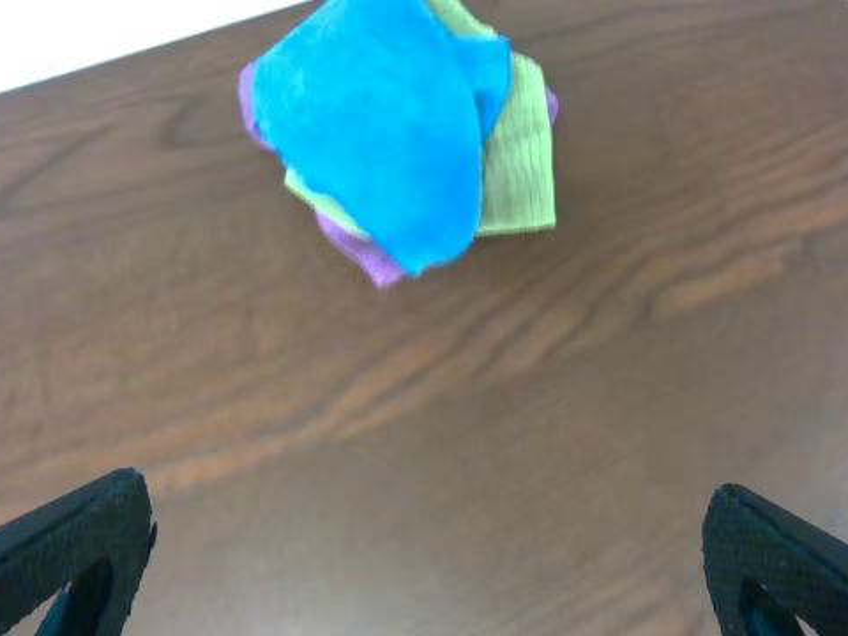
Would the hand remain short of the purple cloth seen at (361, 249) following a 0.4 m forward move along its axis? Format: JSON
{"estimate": false}
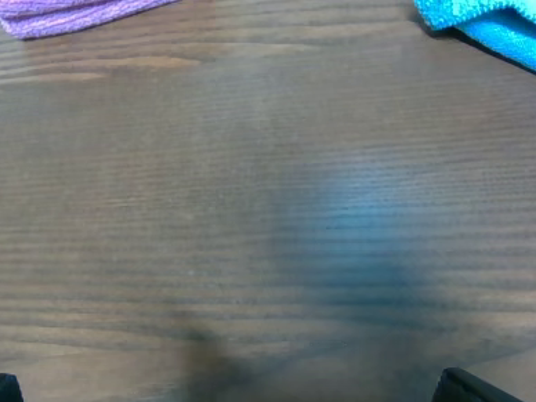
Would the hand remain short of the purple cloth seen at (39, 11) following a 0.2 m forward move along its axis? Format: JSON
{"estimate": true}
